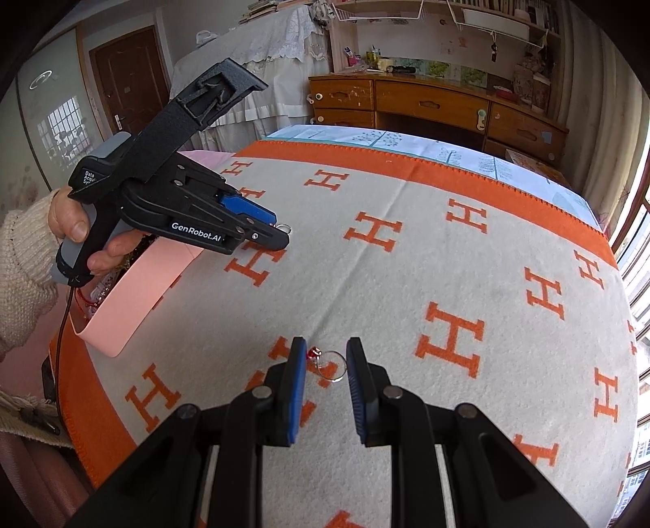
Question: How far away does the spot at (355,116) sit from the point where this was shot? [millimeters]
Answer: 975 millimeters.

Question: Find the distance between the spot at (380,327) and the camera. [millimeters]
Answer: It's 161 millimeters away.

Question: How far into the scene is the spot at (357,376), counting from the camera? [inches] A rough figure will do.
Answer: Close to 3 inches.

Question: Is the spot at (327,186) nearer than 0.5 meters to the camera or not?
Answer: yes

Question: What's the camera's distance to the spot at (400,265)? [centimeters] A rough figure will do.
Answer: That's 19 centimeters.

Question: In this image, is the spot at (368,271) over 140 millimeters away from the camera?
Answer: yes

